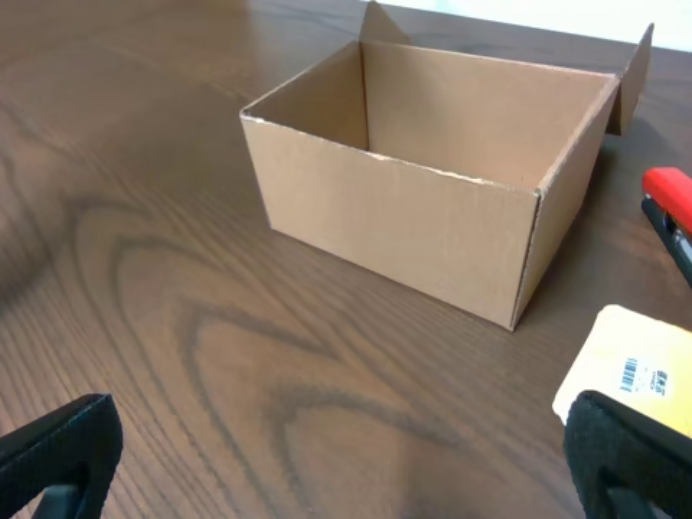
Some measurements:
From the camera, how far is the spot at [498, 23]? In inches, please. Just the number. 25.0
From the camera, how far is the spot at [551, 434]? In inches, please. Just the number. 9.1
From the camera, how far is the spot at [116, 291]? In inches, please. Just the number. 13.2
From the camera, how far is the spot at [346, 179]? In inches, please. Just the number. 10.8
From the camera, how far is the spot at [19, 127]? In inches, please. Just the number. 22.1
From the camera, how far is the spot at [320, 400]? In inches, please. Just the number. 10.1
